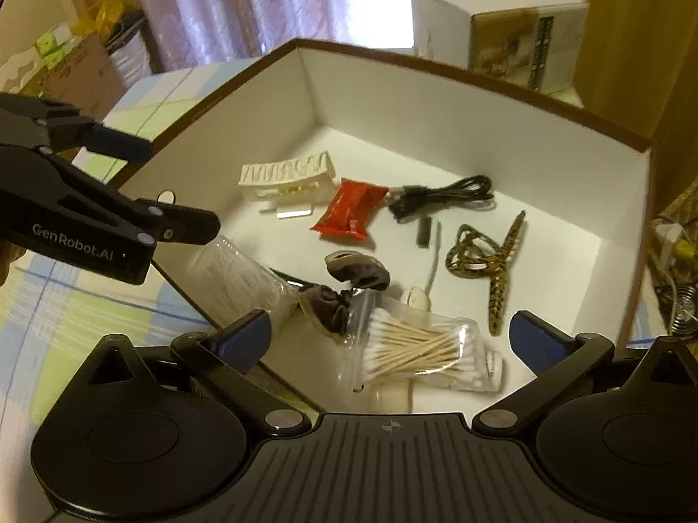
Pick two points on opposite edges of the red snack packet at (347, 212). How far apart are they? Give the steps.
Actual size: about 5.3 cm
Edge pixels: (337, 236), (361, 182)
Size in pixels = sqrt((361 - 337)^2 + (236 - 182)^2) = 59 px
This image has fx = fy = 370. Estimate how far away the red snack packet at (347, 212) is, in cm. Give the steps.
Distance = focal length * actual size / size in pixels = 370 * 5.3 / 59 = 33.2 cm
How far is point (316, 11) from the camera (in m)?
1.235
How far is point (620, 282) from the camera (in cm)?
17.7
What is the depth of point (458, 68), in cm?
26.5
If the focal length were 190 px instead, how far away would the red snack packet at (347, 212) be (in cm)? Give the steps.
Distance = focal length * actual size / size in pixels = 190 * 5.3 / 59 = 17.1 cm
